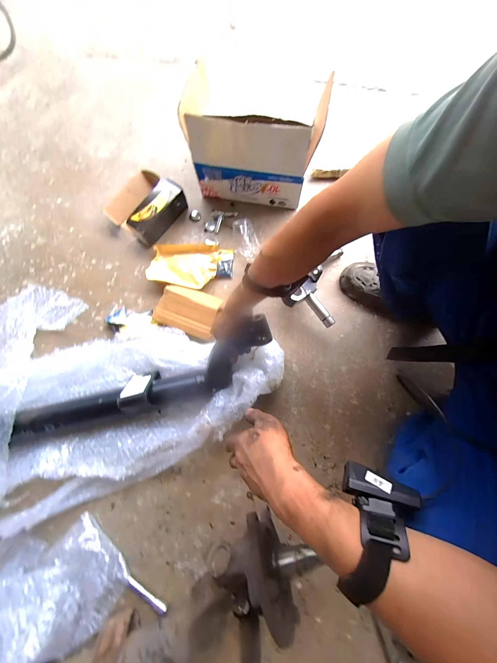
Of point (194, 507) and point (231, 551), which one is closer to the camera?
point (231, 551)

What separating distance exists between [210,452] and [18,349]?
1.743 ft

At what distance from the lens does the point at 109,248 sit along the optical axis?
2.396ft

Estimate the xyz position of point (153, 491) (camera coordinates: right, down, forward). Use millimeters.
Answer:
(-214, 363, 556)

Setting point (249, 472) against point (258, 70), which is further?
point (258, 70)

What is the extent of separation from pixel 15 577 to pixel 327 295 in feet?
2.979

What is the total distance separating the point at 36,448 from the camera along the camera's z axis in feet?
1.859

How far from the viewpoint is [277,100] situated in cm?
103.8

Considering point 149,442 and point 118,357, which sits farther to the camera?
point 118,357

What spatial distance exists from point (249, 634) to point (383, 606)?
1.179 ft

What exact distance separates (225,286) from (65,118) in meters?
0.798

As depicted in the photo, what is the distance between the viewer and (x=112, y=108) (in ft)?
2.732

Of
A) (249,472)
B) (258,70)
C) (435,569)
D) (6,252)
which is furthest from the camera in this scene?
(258,70)

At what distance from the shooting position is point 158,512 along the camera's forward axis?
546 millimetres

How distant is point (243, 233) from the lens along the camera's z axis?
27.07 inches

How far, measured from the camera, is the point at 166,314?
63.8 centimetres

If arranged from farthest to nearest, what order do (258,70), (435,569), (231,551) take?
(258,70), (231,551), (435,569)

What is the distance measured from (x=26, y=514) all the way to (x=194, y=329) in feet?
1.747

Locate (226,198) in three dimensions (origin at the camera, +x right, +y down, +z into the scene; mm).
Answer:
(-65, -400, 738)

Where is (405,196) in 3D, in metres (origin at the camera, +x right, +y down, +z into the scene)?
(0.139, -0.120, 0.217)

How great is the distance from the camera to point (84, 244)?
734 millimetres

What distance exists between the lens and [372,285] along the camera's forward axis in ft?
1.983

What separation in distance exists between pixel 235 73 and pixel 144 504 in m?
1.635
